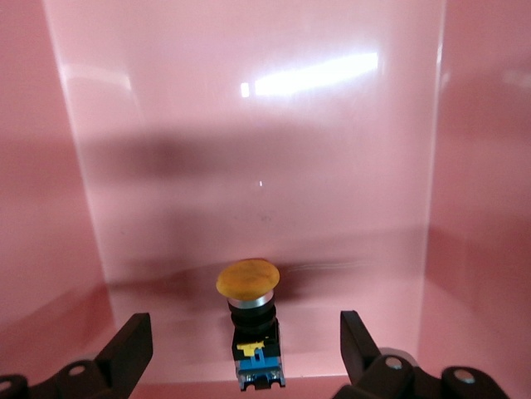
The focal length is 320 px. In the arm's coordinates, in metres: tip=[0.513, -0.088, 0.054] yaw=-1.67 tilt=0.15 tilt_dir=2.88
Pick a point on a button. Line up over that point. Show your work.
Button: pixel (249, 320)
Going straight down, the gripper lands at: (249, 289)
Offset right in the picture ≈ 0.000 m
Offset up in the picture ≈ -0.018 m
Picture right, in the arm's axes = (cos(yaw), sin(yaw)) = (cos(-1.67), sin(-1.67)) = (-0.099, -0.995)
Picture up, in the arm's axes = (-sin(yaw), cos(yaw)) = (0.995, -0.099)
Move = offset right × picture right + offset up × picture up = 0.000 × (-0.099, -0.995) + (-0.018) × (0.995, -0.099) = (-0.018, 0.002) m
Goal = tip + move = (0.513, -0.088) + (-0.018, 0.002) = (0.495, -0.086) m
Length of the move = √((-0.018)² + 0.002²) = 0.018 m
Lined up to begin with (within 0.02 m)? 0.018 < 0.02, so yes
